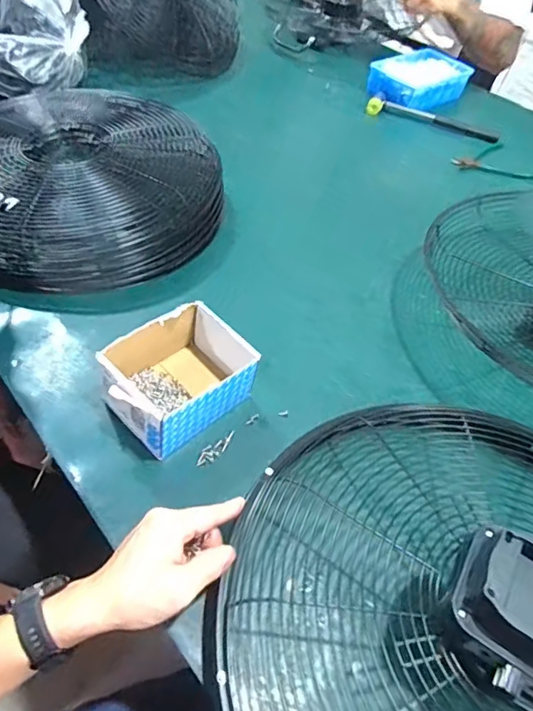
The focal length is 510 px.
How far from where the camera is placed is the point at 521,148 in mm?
1006

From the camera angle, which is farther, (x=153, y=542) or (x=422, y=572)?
(x=422, y=572)

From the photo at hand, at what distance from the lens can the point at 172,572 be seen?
1.228ft

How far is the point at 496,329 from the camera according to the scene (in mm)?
684

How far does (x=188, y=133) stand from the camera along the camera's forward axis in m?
0.739

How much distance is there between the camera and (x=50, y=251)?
0.605 m

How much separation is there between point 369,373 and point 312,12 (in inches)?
40.68

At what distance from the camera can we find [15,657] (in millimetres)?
352

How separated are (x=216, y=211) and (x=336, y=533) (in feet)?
1.517

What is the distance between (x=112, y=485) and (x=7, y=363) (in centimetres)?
18.7

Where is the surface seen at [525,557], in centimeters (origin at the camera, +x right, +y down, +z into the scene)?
(17.8, 14.0, 37.1)

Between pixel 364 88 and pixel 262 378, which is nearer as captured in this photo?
pixel 262 378

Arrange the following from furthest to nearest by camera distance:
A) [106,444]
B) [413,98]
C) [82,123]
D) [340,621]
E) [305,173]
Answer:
[413,98] > [305,173] > [82,123] > [106,444] > [340,621]

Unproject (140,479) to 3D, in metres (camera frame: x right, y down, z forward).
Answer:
(-0.123, 0.120, 0.485)

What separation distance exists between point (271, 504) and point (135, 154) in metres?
0.505

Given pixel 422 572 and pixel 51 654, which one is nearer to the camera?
pixel 51 654

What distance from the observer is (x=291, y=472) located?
0.493m

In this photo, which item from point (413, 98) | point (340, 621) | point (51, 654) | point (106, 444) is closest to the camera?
point (51, 654)

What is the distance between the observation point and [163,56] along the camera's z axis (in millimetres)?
1040

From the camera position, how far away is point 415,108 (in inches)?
41.33

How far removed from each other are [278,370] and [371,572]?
0.781ft

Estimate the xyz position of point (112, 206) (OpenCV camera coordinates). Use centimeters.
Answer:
(-20.5, -19.6, 64.9)

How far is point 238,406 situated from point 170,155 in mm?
393
